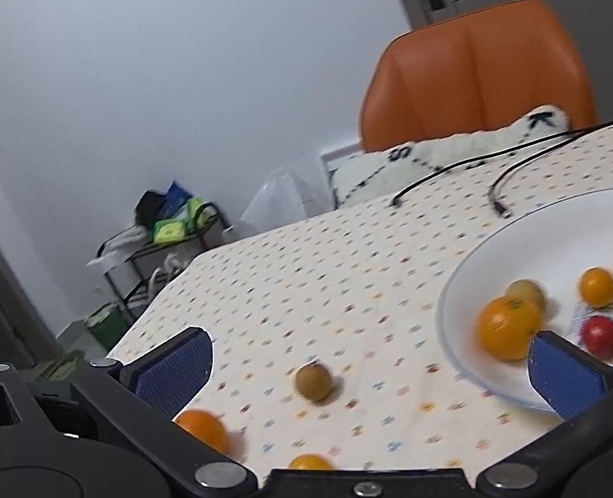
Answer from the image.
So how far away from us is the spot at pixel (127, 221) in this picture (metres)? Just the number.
2.27
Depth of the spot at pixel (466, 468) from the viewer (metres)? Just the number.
0.22
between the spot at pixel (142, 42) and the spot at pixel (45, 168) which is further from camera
spot at pixel (45, 168)
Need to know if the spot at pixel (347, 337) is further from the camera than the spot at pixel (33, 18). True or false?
False.
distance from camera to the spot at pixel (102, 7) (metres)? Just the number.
1.80
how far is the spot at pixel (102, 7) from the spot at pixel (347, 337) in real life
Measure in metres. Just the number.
2.00
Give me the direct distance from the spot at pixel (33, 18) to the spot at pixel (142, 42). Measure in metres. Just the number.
0.67
